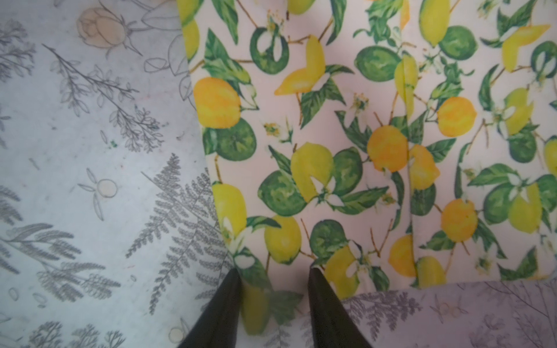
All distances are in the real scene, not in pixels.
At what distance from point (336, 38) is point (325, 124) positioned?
0.132ft

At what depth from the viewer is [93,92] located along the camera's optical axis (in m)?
0.09

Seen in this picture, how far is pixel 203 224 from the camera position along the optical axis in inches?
3.74

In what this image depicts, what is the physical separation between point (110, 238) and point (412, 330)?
0.17 m

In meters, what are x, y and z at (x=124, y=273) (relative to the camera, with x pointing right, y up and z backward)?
(-0.071, -0.046, -0.091)

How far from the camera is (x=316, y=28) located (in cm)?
9.7

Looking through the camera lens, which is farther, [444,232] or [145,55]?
[444,232]

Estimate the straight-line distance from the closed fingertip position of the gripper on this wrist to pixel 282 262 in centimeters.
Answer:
0.9

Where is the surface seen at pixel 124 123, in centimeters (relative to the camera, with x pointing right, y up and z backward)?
(-6.8, 2.0, -8.9)

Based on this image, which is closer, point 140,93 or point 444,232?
point 140,93

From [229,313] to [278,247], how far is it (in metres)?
0.04

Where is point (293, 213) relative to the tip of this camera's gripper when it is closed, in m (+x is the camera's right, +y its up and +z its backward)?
(0.011, 0.029, -0.006)

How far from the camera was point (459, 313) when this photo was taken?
11.7cm

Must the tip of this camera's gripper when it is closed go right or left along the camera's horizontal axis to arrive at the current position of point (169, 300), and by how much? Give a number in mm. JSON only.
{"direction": "left", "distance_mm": 50}

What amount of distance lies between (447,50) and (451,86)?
1.8 cm

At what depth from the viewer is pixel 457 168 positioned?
11.1cm

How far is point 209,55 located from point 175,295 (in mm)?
109

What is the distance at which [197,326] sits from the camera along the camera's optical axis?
0.06 meters

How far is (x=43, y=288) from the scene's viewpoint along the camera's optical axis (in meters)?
0.09

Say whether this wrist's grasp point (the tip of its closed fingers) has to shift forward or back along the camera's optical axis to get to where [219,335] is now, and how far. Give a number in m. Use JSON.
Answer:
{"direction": "back", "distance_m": 0.032}

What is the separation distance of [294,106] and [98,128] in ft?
0.29

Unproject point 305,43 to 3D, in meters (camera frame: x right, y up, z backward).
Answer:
(0.015, 0.058, -0.097)

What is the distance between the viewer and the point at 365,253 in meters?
0.11

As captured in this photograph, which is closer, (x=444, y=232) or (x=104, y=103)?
(x=104, y=103)

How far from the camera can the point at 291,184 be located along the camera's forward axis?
9.9cm
